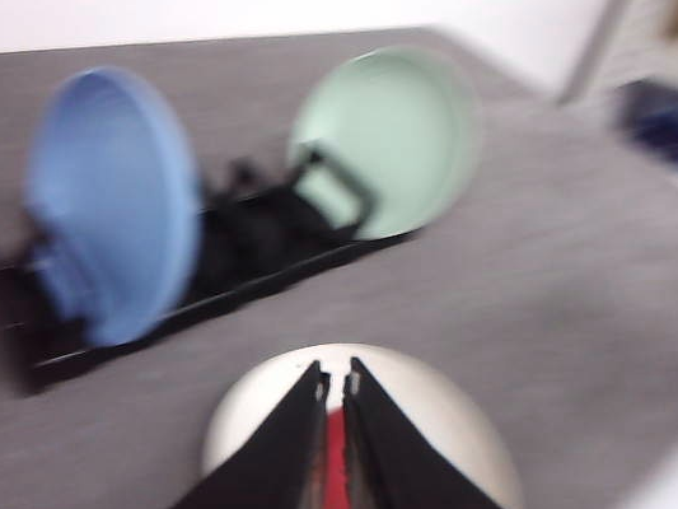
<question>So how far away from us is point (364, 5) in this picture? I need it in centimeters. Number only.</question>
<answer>101.1</answer>
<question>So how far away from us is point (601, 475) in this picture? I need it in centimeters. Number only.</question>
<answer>47.4</answer>
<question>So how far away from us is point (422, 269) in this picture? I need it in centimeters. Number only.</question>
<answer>60.7</answer>
